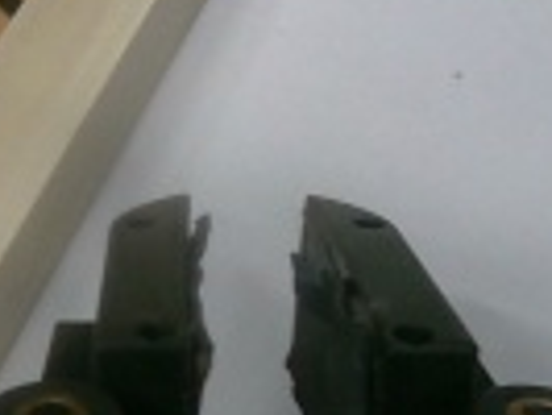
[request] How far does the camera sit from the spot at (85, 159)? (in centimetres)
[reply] 14.7 centimeters
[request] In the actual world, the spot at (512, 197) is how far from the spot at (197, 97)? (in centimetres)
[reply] 5.8 centimeters
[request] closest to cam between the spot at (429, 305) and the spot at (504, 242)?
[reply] the spot at (429, 305)
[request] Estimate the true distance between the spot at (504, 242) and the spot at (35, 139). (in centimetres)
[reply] 7.7 centimeters
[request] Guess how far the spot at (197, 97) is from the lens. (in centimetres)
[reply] 16.8 centimeters
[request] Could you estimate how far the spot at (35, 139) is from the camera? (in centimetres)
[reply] 14.0 centimeters
